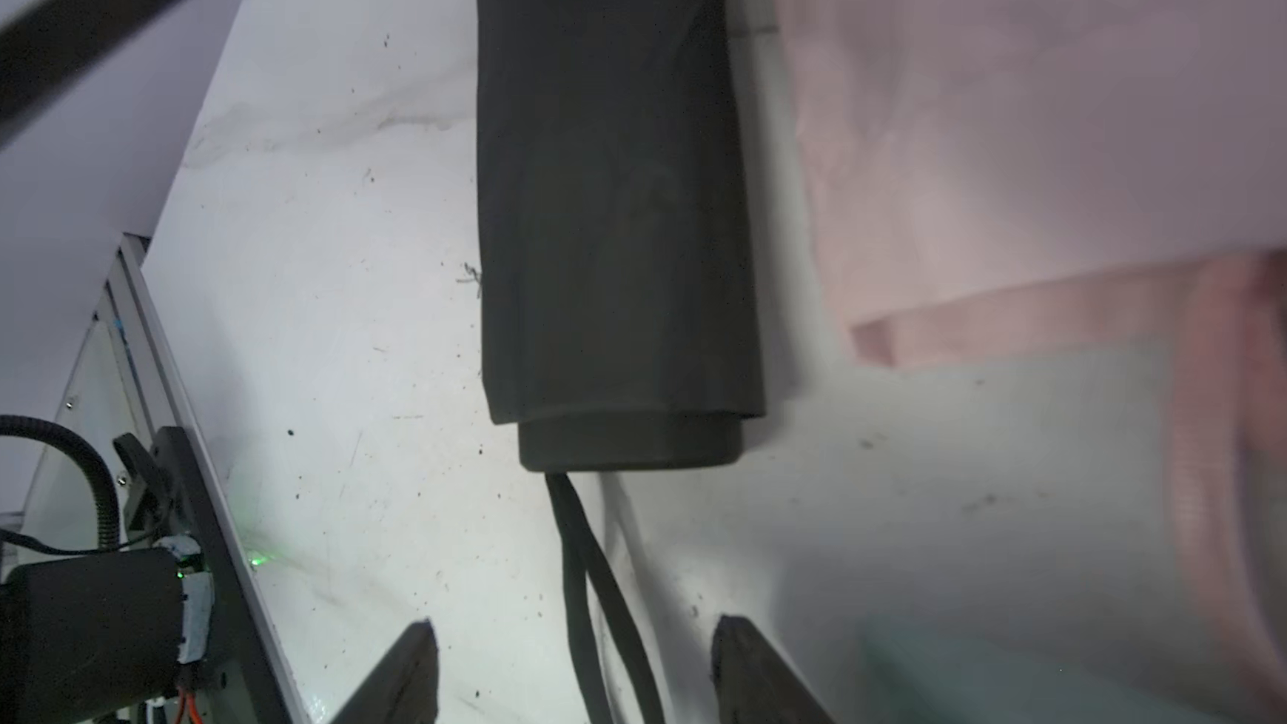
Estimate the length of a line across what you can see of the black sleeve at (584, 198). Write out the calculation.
Actual span ≈ 6.6 cm
Edges: (478, 203), (746, 192)
Span in pixels = √((746 - 478)² + (203 - 192)²) = 268 px
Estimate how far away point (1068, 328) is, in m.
0.087
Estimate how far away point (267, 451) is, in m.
0.233
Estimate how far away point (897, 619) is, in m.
0.095
